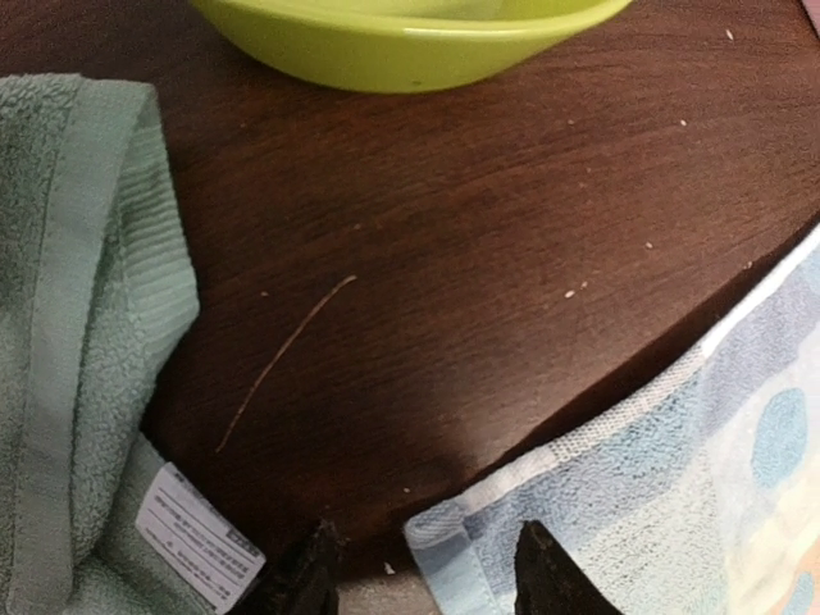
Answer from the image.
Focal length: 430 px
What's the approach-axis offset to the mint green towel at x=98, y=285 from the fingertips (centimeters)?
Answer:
0.8 cm
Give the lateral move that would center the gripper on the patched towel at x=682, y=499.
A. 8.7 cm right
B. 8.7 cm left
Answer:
A
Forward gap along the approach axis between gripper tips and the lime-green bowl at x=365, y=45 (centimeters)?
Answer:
0.6 cm
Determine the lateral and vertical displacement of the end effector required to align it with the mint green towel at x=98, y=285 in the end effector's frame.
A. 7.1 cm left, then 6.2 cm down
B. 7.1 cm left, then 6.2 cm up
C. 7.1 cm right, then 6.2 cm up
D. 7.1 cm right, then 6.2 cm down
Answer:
B
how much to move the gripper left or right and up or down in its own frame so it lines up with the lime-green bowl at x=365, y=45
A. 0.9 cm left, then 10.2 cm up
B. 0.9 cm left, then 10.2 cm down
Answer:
A
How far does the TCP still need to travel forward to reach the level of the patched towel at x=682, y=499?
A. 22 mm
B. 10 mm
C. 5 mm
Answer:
A
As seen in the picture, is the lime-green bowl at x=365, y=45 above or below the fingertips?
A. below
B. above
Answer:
B
